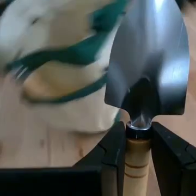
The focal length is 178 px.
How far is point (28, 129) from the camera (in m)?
0.28
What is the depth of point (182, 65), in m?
0.10
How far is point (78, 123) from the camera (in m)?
0.23
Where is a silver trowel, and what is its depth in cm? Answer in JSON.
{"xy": [148, 60], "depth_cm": 9.5}
